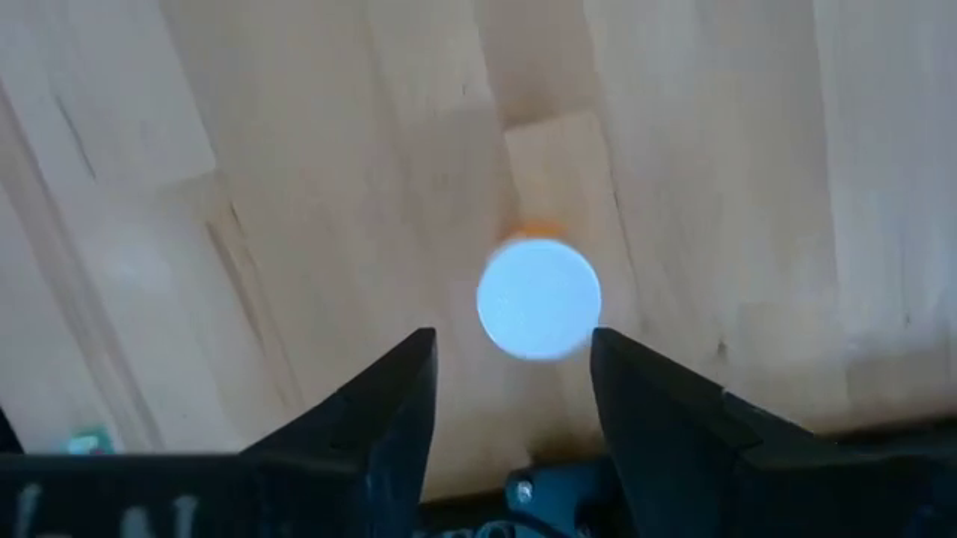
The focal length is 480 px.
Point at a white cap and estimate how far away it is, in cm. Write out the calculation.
Pixel: (540, 299)
Edge pixels: (476, 298), (601, 298)
Size in the image = 601 - 476 = 125 px
Real size ~ 4.6 cm
Depth = focal length * real size / size in the image = 480 * 4.6 / 125 = 17.7 cm
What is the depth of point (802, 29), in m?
0.211
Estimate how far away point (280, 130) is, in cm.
24.2
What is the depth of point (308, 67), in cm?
23.3
